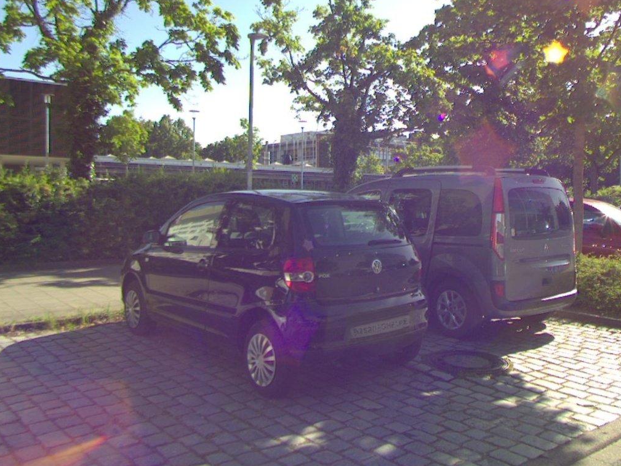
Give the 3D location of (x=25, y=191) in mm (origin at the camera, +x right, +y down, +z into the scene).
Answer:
(-5029, -726, 11106)

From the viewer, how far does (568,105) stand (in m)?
8.70

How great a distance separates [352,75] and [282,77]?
208 centimetres

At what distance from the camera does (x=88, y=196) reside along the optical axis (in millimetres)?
11573

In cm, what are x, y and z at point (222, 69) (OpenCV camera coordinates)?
(-183, -330, 1277)

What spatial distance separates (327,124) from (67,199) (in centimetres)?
811

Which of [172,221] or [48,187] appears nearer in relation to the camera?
[172,221]

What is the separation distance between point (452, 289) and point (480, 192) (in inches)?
44.2

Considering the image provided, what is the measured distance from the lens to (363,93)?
1553 cm

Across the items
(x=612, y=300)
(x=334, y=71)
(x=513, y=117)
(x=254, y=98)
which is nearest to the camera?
(x=612, y=300)

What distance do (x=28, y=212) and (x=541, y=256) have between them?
8512mm

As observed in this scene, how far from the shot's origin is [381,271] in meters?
4.90

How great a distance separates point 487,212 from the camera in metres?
6.29

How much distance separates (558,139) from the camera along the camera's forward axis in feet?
94.3

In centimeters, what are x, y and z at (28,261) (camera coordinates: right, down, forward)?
(-478, 47, 1072)

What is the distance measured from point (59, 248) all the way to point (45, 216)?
591mm

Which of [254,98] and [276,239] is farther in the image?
[254,98]

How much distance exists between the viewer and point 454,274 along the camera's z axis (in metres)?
6.60

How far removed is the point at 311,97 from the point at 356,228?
13.8 meters

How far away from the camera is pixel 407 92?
15419 millimetres

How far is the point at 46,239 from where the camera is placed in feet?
35.9

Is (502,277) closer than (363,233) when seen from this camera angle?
No

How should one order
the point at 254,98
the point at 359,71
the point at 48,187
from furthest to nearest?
the point at 359,71 → the point at 254,98 → the point at 48,187
